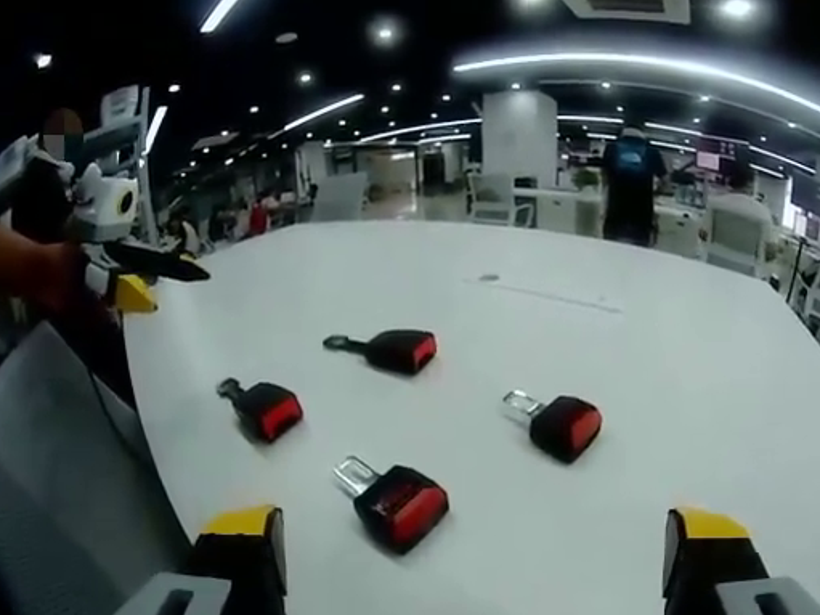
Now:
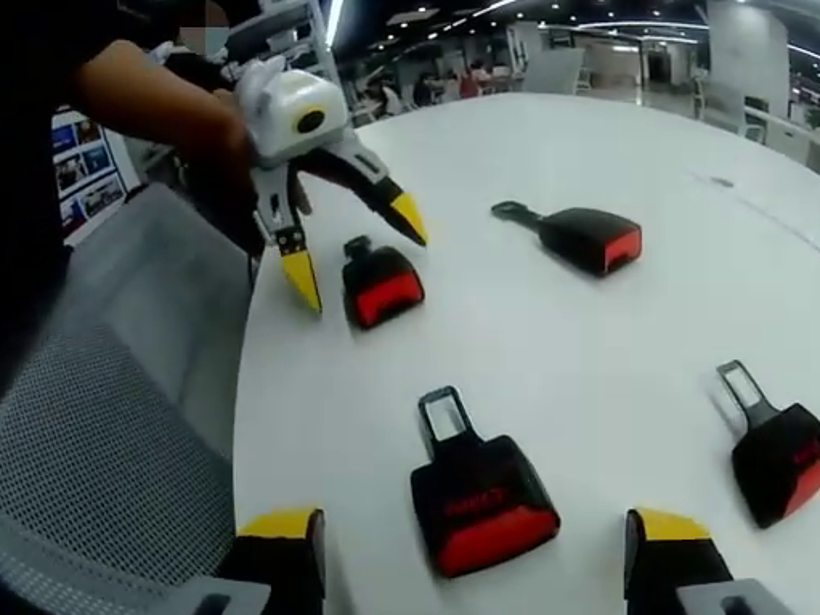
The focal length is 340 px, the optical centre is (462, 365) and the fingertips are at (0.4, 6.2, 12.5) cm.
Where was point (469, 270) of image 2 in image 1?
[324, 393]
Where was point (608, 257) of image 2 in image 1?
[417, 359]
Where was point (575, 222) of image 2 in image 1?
[388, 342]
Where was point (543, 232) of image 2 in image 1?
[367, 354]
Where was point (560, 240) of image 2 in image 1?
[381, 356]
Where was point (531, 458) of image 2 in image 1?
[416, 469]
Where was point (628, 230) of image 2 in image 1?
[425, 338]
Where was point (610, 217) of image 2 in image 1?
[411, 332]
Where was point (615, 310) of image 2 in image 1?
[428, 393]
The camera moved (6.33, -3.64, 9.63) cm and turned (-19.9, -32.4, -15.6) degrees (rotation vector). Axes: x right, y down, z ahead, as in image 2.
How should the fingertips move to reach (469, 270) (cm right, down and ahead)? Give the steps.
Same point in image 1: (324, 393)
Lens distortion: too large to triangulate
Depth by eye ≈ 25.2 cm
Right of the camera ≈ 0.5 cm
Down from the camera ≈ -7.3 cm
Offset = (right, down, depth) - fingertips = (0.5, -7.3, 25.2) - (0.4, 6.2, 12.5) = (0.1, -13.5, 12.7) cm
Would the fingertips close on that exact spot? no
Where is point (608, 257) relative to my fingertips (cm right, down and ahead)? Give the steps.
Same point in image 1: (417, 359)
Lens distortion: too large to triangulate
Depth by eye ≈ 20.6 cm
Right of the camera ≈ 9.9 cm
Down from the camera ≈ -7.3 cm
Offset = (right, down, depth) - fingertips = (9.9, -7.3, 20.6) - (0.4, 6.2, 12.5) = (9.5, -13.5, 8.1) cm
Would the fingertips close on that exact spot? no
